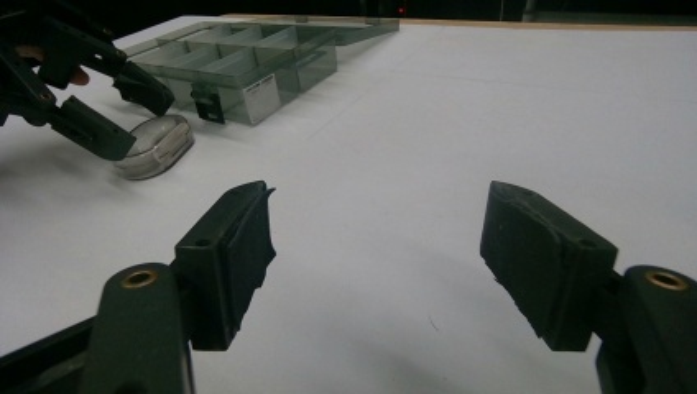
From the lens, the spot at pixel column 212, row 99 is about 27 cm away.
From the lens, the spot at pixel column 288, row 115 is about 29 cm away.
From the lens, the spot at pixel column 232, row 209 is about 8 cm away.
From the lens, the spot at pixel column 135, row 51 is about 37 cm away.
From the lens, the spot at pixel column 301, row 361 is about 13 cm away.
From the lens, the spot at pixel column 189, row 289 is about 7 cm away.
